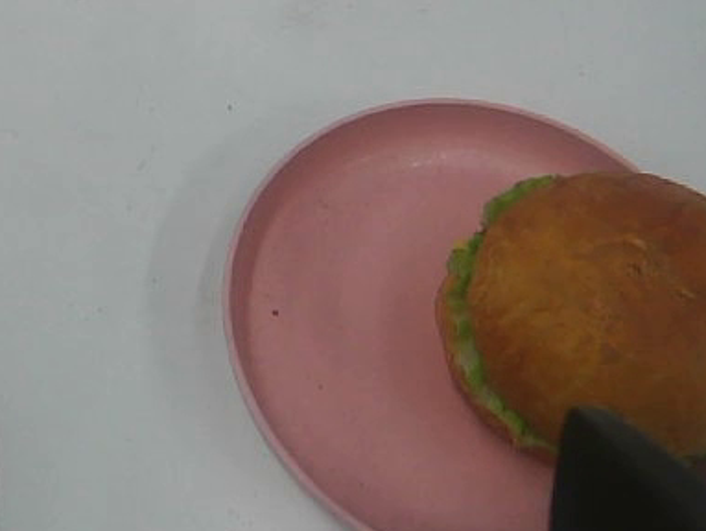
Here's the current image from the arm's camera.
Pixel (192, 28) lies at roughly 45 centimetres from the camera.
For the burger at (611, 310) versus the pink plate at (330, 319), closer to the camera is the burger.
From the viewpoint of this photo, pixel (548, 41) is 48 centimetres away.
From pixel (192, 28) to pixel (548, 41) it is 18 centimetres.
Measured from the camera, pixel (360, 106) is 44 centimetres away.
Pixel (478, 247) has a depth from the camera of 34 centimetres.
